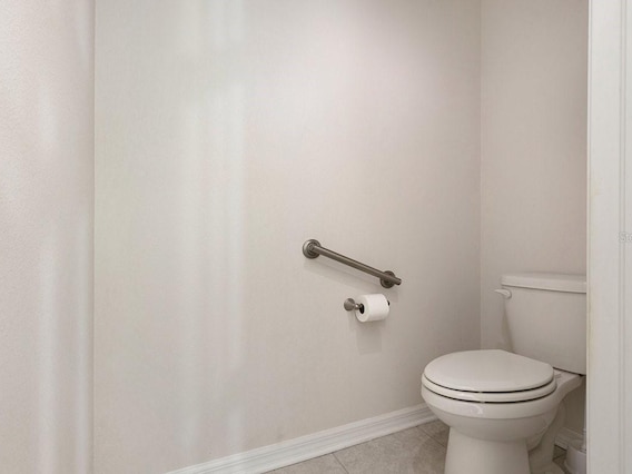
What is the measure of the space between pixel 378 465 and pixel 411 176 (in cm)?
123

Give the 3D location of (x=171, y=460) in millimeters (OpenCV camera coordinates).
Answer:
(-494, 765, 1266)

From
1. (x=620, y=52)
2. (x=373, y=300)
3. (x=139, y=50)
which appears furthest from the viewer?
(x=373, y=300)

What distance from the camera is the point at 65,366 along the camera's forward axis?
2.65ft

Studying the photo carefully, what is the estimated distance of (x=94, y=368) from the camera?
1.16 meters

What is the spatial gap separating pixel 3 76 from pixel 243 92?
974 mm

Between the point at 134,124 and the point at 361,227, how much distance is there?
949 millimetres

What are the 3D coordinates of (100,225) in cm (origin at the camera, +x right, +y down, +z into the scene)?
(-68, -4, 117)

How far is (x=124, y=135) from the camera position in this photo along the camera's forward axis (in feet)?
3.94

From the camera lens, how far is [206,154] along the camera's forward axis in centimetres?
131

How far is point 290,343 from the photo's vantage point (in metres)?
1.46

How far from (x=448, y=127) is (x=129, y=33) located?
56.5 inches

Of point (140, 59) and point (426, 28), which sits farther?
point (426, 28)

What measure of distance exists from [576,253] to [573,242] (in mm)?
48

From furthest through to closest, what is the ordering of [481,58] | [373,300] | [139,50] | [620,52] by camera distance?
[481,58], [373,300], [139,50], [620,52]

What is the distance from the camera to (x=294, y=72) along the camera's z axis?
4.80ft

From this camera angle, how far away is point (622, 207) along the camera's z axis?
1.86ft

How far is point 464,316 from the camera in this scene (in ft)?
6.18

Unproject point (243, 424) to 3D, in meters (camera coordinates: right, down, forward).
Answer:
(-0.27, 0.70, 1.37)

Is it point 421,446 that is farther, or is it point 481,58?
point 481,58

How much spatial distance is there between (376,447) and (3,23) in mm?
1703

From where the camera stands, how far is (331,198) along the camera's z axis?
1.54 m
